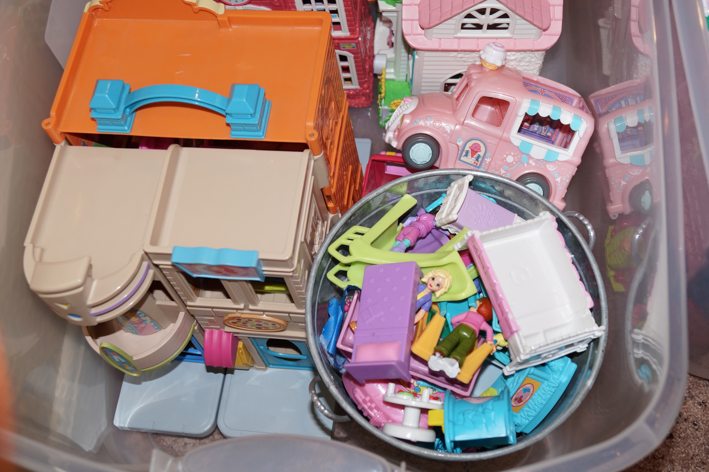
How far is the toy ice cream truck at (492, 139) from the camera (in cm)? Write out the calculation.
Edge pixels: (399, 106), (582, 156)
Real size ≈ 21.2 cm
Apparent size = √((582 - 399)² + (156 - 106)²) = 190 px
Focal length ≈ 890 px
Distance from the camera = focal length · real size / apparent size = 890 · 21.2 / 190 = 99.3 cm
